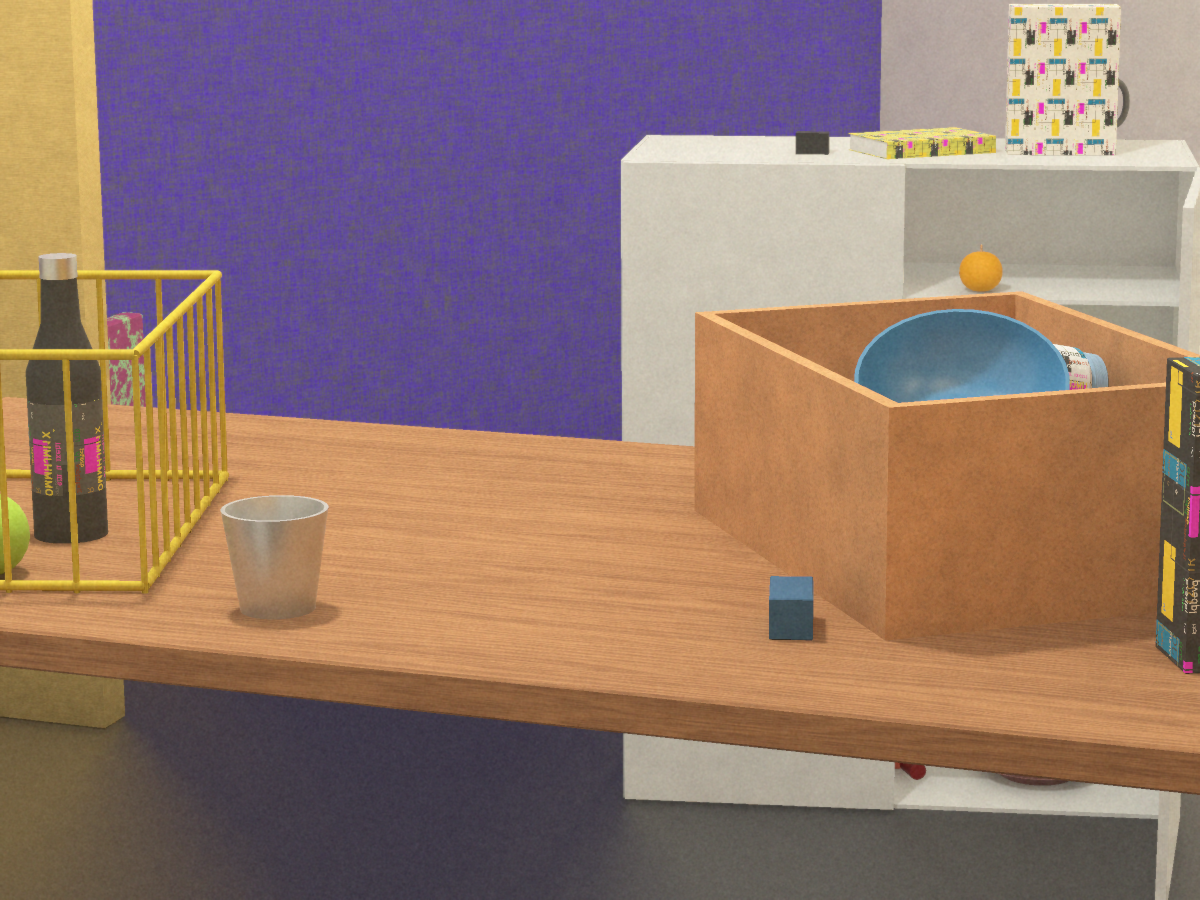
pixel (963, 35) distance from viewpoint - 6.58 m
the bottle at (51, 415) depth estimate - 2.27 m
measured depth of the block at (791, 608) - 2.02 m
depth reading for pixel (680, 411) - 4.09 m
